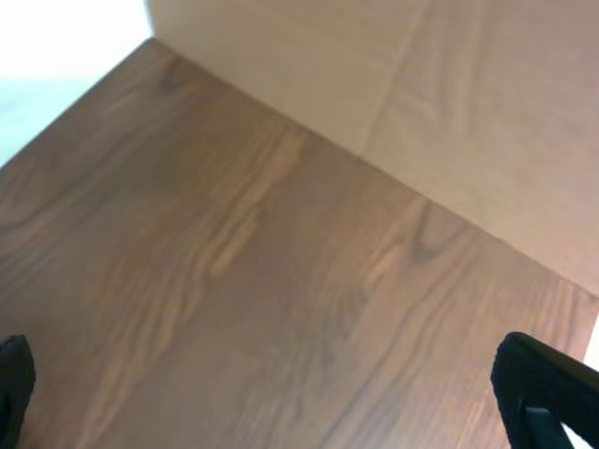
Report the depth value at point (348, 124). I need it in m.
0.568 m from the camera.
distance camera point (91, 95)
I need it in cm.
Maybe 62.0 cm.
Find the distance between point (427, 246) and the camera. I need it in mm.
Around 575 mm.
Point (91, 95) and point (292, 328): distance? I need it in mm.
Around 478 mm.
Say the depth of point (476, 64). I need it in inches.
Somewhere near 15.6 in.
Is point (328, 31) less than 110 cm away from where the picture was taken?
Yes
